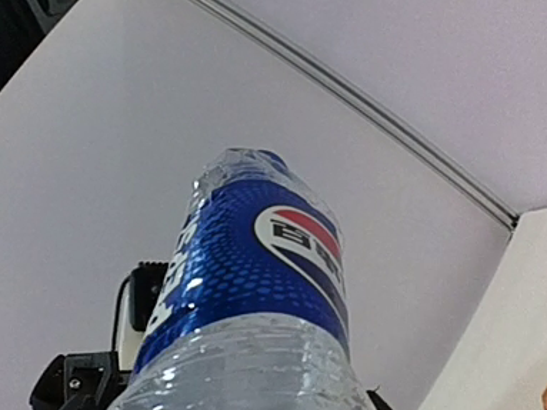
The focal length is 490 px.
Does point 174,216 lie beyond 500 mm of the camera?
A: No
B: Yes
B

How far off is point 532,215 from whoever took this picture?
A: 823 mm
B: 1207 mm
A

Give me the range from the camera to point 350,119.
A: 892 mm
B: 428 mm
A

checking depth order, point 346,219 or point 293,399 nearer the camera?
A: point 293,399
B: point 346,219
A

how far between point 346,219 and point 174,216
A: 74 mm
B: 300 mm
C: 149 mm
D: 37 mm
B

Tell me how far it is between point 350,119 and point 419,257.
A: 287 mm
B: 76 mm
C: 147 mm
A

